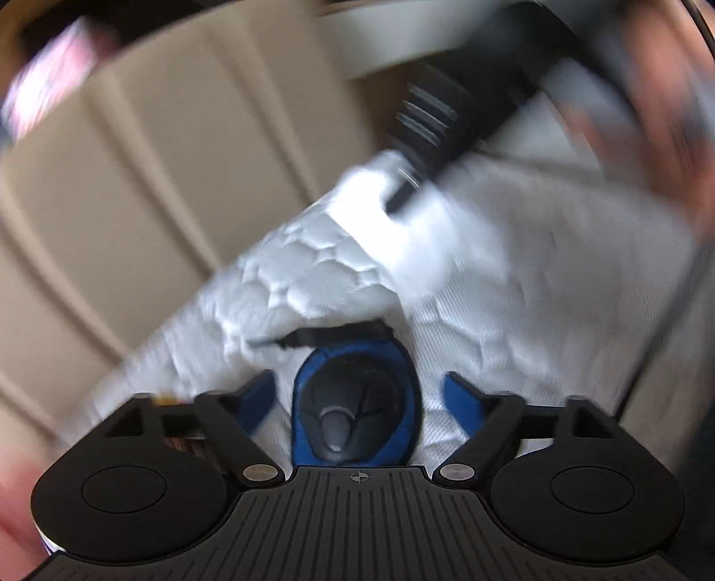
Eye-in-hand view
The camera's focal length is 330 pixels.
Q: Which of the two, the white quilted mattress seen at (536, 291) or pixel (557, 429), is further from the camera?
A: the white quilted mattress seen at (536, 291)
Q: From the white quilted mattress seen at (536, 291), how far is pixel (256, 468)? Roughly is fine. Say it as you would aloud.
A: twenty-five centimetres
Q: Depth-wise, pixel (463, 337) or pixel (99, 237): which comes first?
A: pixel (463, 337)
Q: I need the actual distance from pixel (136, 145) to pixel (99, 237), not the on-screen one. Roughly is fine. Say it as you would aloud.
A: twelve centimetres
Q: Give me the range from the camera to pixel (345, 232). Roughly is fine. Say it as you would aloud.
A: thirty-nine centimetres
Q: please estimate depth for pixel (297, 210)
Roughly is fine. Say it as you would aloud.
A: forty-six centimetres
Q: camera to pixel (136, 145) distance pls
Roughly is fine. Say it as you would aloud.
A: thirty-one centimetres
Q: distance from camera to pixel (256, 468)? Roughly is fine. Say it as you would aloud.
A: six centimetres
